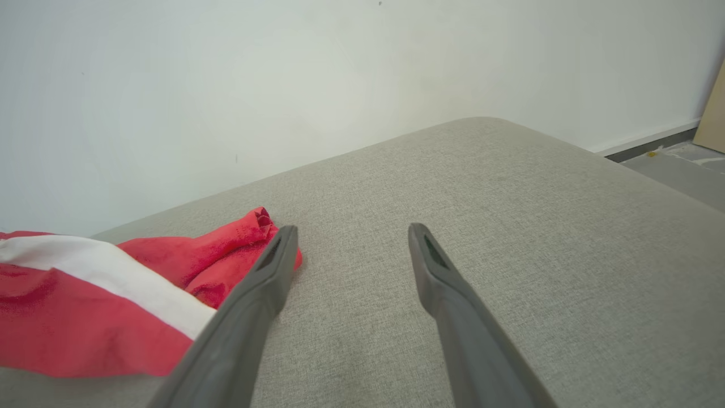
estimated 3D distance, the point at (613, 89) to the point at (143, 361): 102.8 cm
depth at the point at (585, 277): 18.4 cm
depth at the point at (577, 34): 61.3 cm
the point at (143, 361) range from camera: 17.0 cm
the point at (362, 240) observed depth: 25.5 cm
